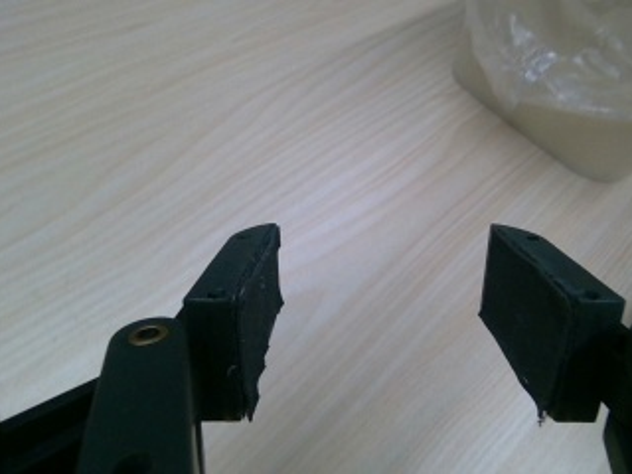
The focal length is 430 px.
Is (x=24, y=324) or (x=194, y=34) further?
(x=194, y=34)

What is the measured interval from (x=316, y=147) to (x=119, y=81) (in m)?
0.14

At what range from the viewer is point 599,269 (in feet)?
0.71

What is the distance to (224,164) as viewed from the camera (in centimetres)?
24.9

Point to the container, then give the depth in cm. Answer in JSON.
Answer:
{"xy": [611, 89], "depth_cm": 19.7}

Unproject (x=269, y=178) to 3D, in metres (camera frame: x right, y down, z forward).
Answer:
(-0.025, -0.033, 0.243)

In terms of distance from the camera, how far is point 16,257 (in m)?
0.21

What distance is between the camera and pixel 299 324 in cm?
19.6

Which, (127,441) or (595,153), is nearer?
(127,441)

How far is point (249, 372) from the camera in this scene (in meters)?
0.08

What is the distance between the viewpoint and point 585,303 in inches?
2.65

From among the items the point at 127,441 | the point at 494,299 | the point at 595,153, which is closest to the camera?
the point at 127,441

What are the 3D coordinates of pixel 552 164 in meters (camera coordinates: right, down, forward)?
(0.148, -0.045, 0.256)

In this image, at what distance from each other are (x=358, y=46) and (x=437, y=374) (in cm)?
24.3

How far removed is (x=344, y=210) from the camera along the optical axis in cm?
23.3

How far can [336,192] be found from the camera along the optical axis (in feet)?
0.79

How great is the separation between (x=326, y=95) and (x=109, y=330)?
0.622 ft

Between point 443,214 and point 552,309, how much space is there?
0.16 metres
